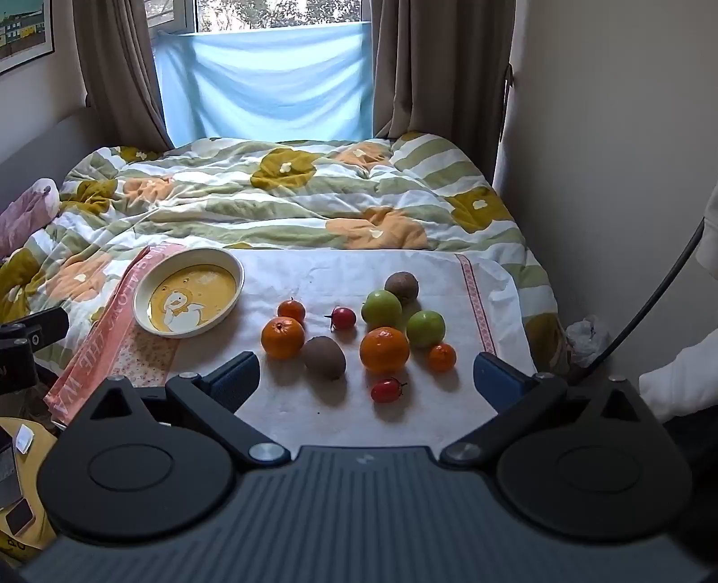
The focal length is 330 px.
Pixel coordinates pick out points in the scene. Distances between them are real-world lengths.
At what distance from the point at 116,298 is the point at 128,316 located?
0.046m

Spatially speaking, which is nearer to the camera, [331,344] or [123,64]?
[331,344]

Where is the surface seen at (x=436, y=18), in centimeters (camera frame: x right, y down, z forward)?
(29.3, -102.9, 101.8)

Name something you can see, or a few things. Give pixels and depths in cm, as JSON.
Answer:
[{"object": "yellow duck-print bowl", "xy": [144, 287], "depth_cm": 48.4}, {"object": "white cloth", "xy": [314, 404], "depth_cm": 38.8}, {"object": "wall", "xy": [606, 180], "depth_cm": 74.1}]

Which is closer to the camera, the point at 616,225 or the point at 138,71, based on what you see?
the point at 616,225

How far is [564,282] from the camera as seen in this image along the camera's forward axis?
1.001 m

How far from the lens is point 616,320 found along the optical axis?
719mm

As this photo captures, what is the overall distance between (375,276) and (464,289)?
150 mm

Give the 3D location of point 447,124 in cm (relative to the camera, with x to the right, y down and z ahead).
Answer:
(37.4, -67.4, 135.0)

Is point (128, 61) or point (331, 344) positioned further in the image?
point (128, 61)

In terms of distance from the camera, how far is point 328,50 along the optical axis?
1345 mm

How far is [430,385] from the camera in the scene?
41.1cm

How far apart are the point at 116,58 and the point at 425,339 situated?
1.835 metres

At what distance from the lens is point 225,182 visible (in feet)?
3.700

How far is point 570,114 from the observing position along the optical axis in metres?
0.864

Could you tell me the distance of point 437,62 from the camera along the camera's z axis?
3.762 ft

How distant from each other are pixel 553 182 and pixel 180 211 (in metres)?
1.309

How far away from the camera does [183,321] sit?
463mm
